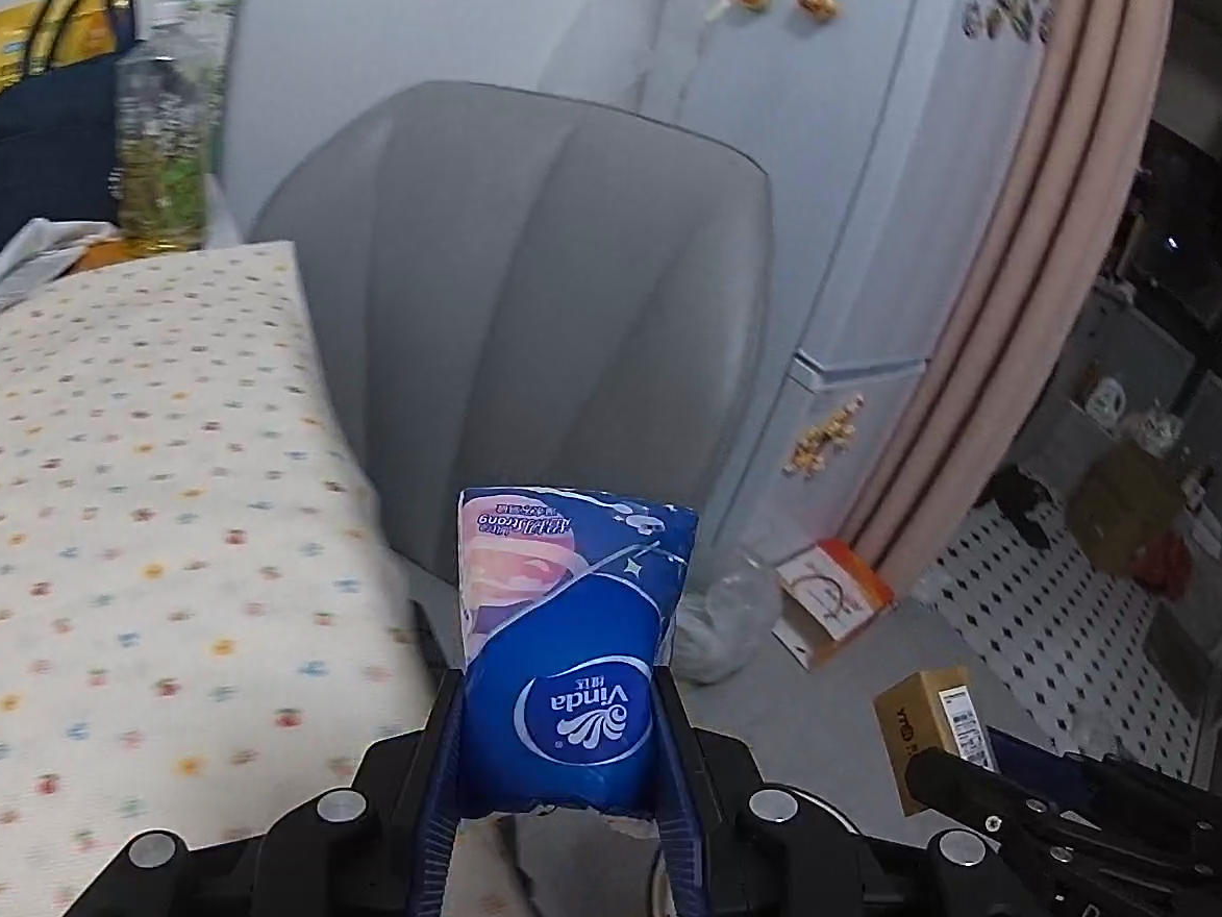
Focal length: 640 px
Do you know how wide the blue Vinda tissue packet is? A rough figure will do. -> 35 mm wide.
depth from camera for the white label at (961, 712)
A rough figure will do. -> Roughly 180 mm from the viewpoint.
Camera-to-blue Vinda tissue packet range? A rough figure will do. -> 120 mm or so.
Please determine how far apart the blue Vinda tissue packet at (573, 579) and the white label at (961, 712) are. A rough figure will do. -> My estimate is 157 mm.
